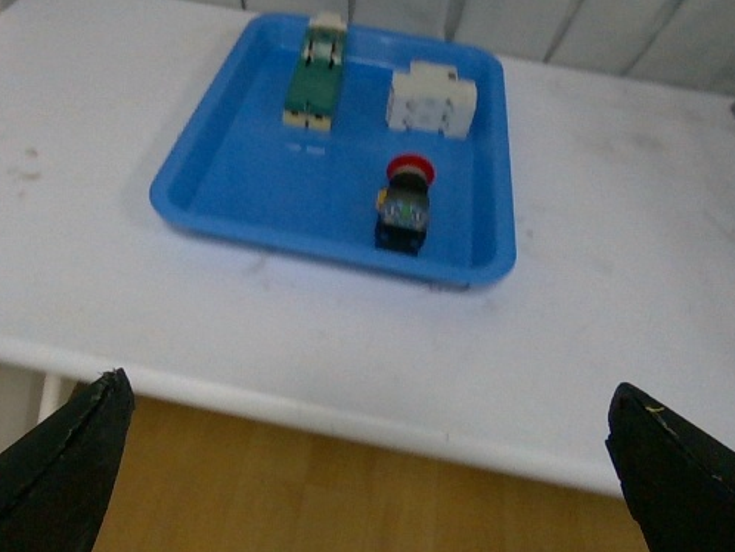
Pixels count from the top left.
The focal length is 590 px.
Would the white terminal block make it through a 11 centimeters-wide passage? Yes.
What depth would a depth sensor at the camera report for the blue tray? Approximately 47.9 centimeters.
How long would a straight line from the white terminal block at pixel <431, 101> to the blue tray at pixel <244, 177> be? Approximately 18.0 centimeters.
